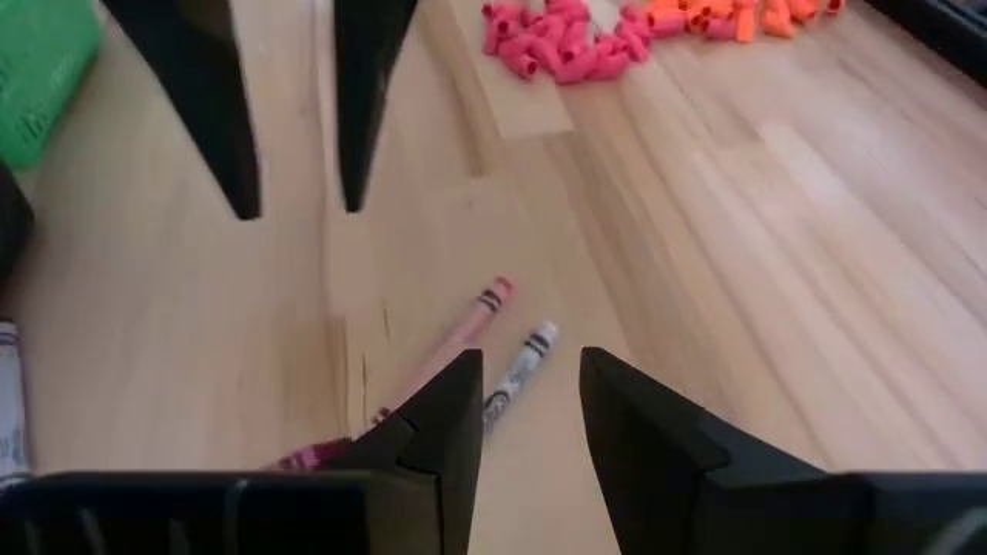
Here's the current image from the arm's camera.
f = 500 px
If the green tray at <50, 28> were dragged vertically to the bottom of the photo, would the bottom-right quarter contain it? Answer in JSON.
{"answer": "no"}

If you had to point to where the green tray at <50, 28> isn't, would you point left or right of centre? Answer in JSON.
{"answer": "right"}

